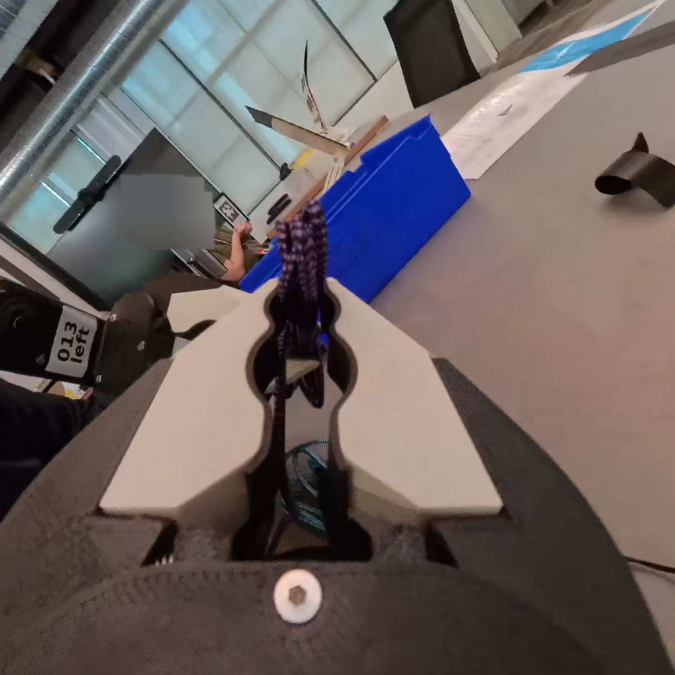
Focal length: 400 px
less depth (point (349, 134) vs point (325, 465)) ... point (325, 465)
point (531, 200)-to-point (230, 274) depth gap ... 183.7 cm
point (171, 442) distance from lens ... 7.2 cm
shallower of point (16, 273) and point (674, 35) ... point (674, 35)
